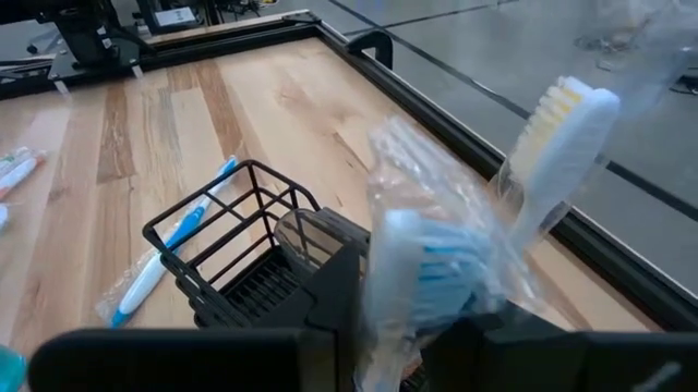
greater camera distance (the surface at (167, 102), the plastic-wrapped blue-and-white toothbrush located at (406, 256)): the surface at (167, 102)
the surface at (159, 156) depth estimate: 40.0 cm
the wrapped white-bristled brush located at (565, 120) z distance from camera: 7.9 cm
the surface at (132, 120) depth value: 46.2 cm
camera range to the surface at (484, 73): 248.5 cm
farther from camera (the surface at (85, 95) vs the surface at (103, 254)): the surface at (85, 95)
